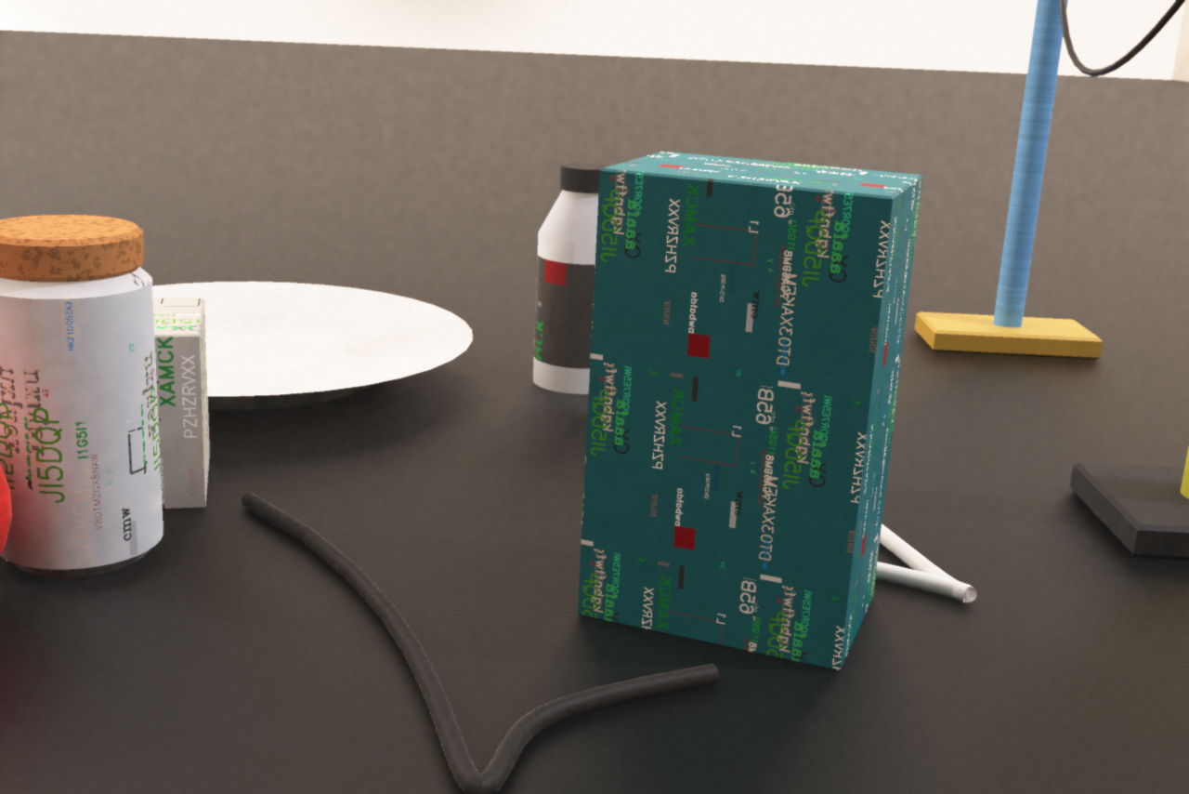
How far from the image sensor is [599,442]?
1.569 ft

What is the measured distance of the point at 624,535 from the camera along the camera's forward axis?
48.4 centimetres

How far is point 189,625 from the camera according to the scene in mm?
477

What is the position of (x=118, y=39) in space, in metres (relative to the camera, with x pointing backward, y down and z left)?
(-4.356, -1.146, 1.527)

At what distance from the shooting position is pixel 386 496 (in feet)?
1.986

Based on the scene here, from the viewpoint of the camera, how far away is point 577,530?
0.579 meters

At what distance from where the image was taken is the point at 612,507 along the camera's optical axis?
0.483 m

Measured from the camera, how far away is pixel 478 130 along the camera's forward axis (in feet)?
7.100

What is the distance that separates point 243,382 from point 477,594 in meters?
0.292

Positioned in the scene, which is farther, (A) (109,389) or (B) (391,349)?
(B) (391,349)

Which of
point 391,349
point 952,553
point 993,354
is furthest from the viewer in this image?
point 993,354

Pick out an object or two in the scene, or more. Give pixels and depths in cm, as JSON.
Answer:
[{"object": "jar", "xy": [78, 395], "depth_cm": 48.5}, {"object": "bottle", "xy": [567, 283], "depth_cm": 75.8}]

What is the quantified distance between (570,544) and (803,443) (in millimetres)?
145

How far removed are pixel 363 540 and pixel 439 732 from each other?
16.2 cm

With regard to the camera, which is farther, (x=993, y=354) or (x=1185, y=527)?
(x=993, y=354)

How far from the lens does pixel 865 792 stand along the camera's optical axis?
39.7 cm

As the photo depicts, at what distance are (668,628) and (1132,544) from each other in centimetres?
22.4

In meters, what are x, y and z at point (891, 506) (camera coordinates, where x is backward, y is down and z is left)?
(-0.626, 0.050, -0.137)
